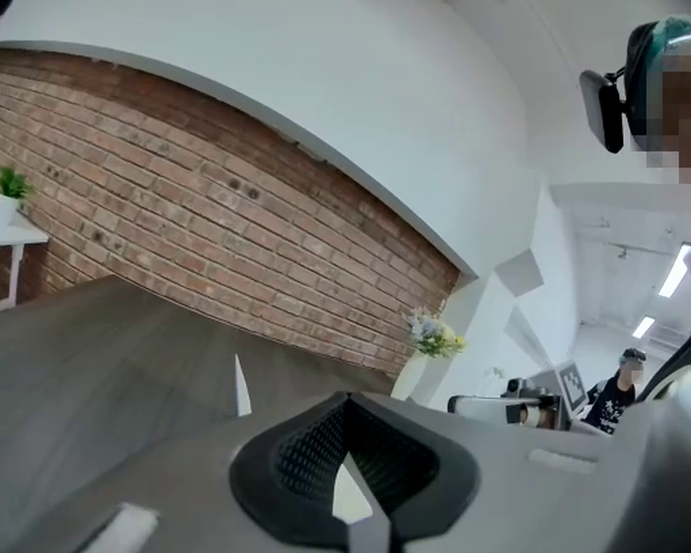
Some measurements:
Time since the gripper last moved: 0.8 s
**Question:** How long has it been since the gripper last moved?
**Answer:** 0.8 seconds

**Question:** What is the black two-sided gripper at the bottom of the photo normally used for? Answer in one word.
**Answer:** Grasping

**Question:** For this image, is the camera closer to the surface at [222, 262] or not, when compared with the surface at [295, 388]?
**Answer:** No.

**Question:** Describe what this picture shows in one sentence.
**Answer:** A tilted wide-angle view past a black gripper shows a grey surface, a brick wall with white walls around it, some flowers and greenery, and people wearing headgear on the right.

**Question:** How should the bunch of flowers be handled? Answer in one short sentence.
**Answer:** Hold it gently from below so the petals and stems are not crushed.

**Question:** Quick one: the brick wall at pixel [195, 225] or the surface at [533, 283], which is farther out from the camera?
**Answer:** That would be the surface at [533, 283].

